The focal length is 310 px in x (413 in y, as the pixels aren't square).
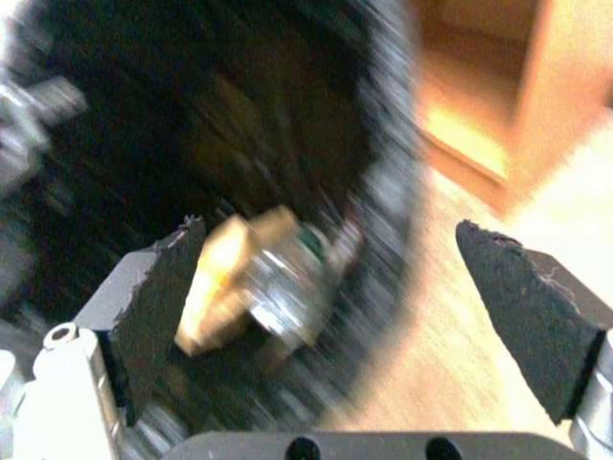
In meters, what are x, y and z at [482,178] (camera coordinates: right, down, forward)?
(0.302, -0.069, 0.535)

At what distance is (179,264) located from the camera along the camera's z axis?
0.10m

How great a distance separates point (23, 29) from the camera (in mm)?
193

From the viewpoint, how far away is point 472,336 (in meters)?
0.44

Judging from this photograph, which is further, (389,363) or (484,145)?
(484,145)

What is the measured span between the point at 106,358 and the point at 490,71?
2.554ft

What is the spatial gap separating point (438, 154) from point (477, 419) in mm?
361

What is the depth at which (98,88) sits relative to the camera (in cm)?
22.7

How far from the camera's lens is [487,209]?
1.814 ft

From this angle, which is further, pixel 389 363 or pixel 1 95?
pixel 389 363

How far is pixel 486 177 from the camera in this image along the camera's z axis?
527mm

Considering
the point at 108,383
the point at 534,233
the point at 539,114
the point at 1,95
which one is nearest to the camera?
the point at 108,383

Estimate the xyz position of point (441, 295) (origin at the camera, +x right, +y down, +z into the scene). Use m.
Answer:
(0.211, 0.075, 0.488)

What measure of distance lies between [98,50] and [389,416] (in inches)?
16.74

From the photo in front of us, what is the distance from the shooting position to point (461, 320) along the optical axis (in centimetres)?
45.9

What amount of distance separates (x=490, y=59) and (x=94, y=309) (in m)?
0.81

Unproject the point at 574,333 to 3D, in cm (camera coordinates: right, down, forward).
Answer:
(6.5, 1.8, 7.5)

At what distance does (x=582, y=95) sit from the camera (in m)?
0.46

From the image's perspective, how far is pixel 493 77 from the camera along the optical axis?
64.2cm

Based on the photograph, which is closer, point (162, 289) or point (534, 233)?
point (162, 289)

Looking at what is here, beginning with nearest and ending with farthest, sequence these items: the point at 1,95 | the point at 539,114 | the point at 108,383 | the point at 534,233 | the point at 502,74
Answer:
the point at 108,383 < the point at 1,95 < the point at 539,114 < the point at 534,233 < the point at 502,74

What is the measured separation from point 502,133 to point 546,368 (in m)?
0.56
